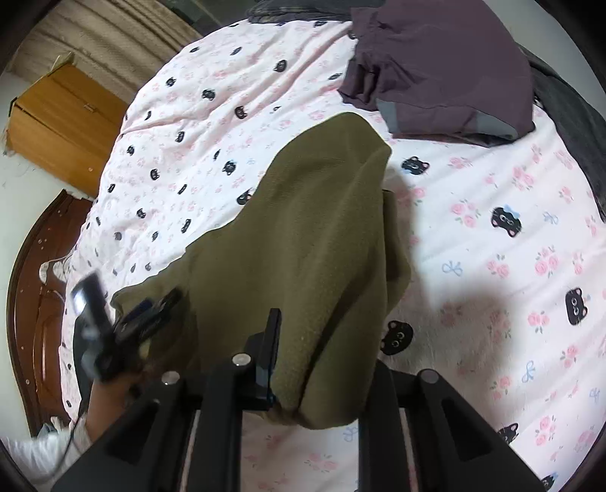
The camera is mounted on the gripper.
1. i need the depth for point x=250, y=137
Somewhere near 39.0 cm.
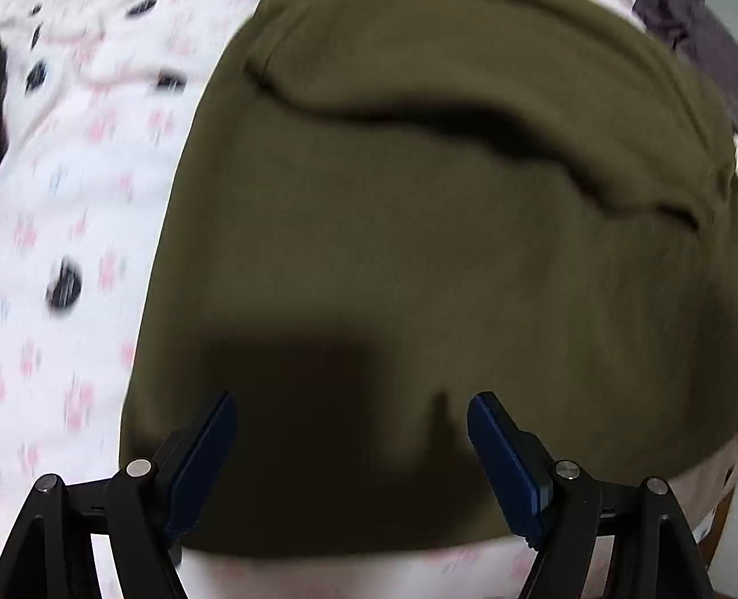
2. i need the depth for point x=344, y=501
Somewhere near 13.6 cm.
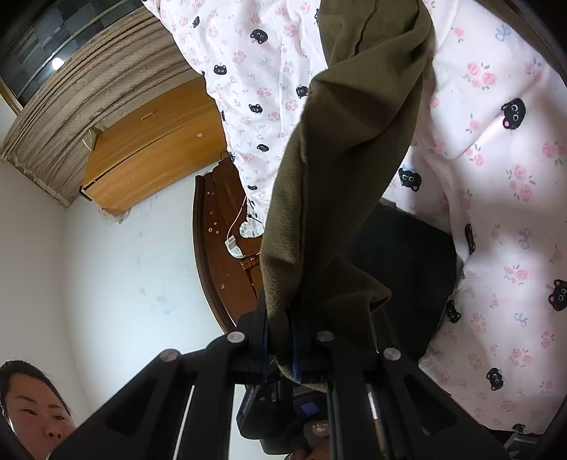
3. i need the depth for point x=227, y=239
Somewhere near 117.3 cm.
